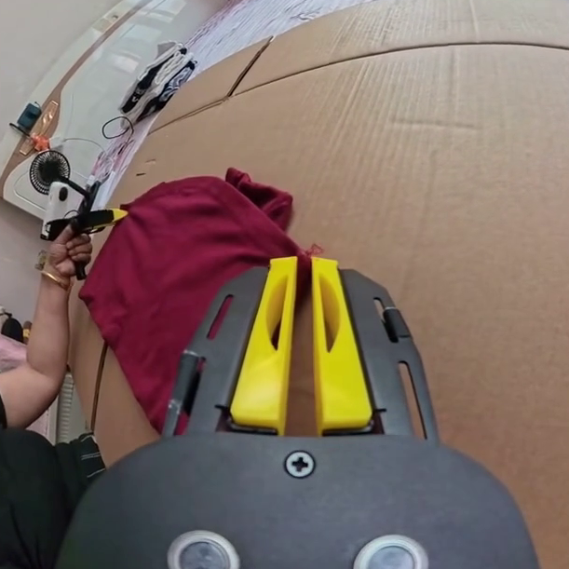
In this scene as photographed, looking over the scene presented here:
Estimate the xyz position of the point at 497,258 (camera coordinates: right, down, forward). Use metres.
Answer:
(0.193, -0.020, 0.187)

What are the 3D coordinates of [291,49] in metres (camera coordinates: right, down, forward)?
(0.010, -0.670, 0.560)

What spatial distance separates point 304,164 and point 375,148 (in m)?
0.11

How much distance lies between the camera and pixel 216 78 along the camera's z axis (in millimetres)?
808

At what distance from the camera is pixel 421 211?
0.24 metres

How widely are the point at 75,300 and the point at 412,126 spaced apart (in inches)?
51.87

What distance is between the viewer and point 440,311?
0.21 meters

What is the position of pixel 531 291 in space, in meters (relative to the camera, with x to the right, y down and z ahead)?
(0.211, 0.011, 0.162)

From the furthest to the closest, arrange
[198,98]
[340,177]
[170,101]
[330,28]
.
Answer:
1. [170,101]
2. [198,98]
3. [330,28]
4. [340,177]

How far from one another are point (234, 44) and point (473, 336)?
1.62 m

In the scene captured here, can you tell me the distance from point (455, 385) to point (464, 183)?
0.660 ft

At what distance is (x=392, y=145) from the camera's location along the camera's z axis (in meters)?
0.29

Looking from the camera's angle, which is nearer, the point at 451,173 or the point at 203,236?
the point at 451,173

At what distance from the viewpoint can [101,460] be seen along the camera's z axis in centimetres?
52.6

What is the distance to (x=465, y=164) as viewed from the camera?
22.5 centimetres

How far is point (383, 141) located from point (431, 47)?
0.835 ft

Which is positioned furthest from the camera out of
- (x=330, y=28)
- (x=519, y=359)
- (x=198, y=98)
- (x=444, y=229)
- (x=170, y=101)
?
(x=170, y=101)

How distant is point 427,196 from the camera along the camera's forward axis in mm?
245

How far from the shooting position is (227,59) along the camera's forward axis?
849 millimetres

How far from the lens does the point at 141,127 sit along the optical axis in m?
1.32

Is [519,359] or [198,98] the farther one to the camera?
[198,98]

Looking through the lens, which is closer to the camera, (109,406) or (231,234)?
(231,234)

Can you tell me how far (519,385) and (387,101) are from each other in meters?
0.40
